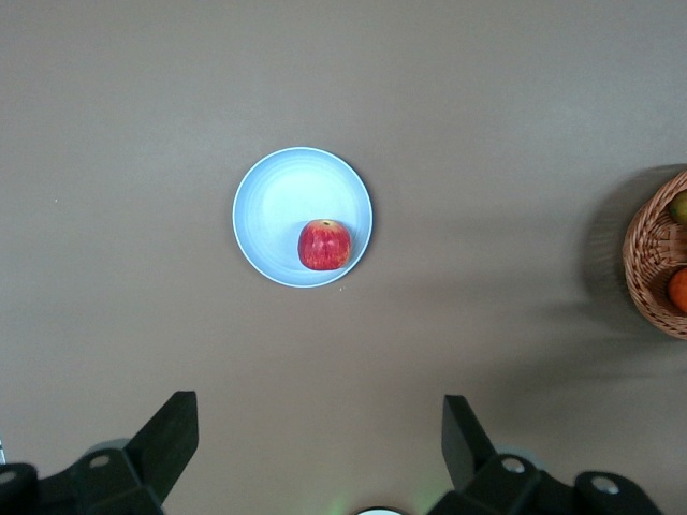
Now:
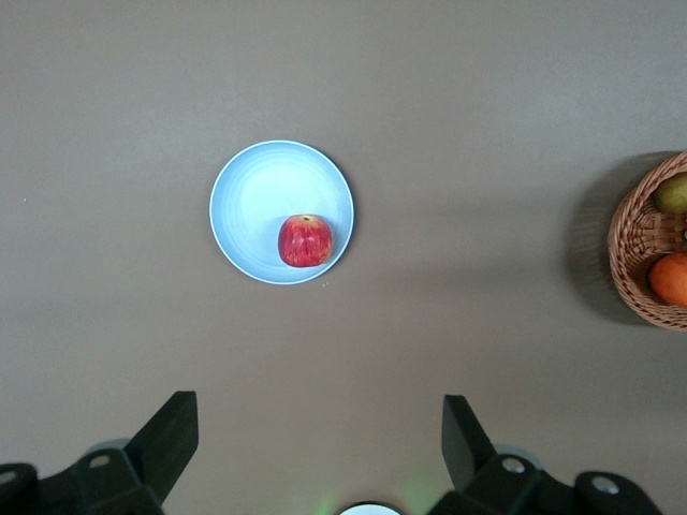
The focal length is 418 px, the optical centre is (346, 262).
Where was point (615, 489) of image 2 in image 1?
on the gripper
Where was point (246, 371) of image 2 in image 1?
[262, 373]
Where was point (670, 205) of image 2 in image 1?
[684, 216]
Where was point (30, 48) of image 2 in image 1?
[68, 58]
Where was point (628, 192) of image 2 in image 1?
[644, 203]
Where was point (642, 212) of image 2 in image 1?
[657, 223]
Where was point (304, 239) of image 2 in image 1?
[324, 243]
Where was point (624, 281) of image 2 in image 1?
[639, 291]
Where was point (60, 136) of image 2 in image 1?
[92, 140]
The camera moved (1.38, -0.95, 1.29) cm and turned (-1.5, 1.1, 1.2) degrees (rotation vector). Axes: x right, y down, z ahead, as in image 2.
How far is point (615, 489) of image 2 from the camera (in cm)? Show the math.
Match in image 1: it moves with the camera, so can't triangulate
Depth by eye ~ 9.3 cm
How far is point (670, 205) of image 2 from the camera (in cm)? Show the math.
Match in image 1: (684, 216)
Lens distortion: small
Corrected for the turn = (684, 216) rotated by (1.5, -1.1, -1.2) degrees = (671, 199)
Disparity in y = 199 - 205 = -6 px, too small to triangulate
Depth by eye ~ 52.0 cm
